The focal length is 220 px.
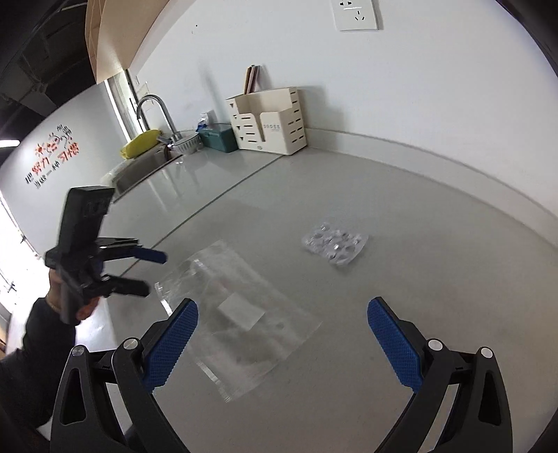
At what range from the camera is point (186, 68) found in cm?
62.6

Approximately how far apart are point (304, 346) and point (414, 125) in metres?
0.42

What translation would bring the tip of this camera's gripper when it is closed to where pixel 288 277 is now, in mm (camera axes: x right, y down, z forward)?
(8, 8, 125)

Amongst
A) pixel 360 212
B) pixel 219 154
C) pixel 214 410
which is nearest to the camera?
pixel 214 410

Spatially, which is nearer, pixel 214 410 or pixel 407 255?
pixel 214 410

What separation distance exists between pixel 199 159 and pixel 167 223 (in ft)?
1.17

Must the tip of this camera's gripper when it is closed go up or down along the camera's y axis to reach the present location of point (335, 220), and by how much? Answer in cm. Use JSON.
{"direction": "up", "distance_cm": 6.6}

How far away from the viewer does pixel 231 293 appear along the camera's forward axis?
0.25 m

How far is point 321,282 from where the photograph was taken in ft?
0.79

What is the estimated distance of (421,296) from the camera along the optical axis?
0.642 feet

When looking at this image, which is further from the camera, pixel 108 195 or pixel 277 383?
pixel 108 195

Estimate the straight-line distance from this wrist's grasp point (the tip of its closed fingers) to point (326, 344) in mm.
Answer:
96

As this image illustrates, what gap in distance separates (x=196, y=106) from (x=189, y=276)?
85.9cm

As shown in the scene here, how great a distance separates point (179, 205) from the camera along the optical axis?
0.45m

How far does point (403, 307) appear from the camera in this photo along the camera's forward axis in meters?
0.19

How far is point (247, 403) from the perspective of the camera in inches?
6.14

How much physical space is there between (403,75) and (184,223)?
50.8 cm

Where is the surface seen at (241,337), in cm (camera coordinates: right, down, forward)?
(-4.1, 10.2, 20.9)

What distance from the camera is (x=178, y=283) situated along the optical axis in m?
0.28

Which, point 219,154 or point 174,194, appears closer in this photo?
point 174,194

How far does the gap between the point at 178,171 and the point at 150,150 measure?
90.8 centimetres

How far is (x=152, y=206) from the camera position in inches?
19.24

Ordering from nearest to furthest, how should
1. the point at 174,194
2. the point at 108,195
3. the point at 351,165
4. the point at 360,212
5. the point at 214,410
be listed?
the point at 214,410 < the point at 108,195 < the point at 360,212 < the point at 351,165 < the point at 174,194

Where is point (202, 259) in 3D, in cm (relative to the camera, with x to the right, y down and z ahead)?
(-11.6, 2.7, 30.6)

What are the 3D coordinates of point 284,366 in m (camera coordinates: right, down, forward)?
(0.004, 0.119, 0.179)

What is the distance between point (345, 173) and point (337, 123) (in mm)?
144

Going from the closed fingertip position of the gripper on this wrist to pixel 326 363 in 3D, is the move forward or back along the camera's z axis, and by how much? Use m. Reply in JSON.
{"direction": "forward", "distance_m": 0.044}
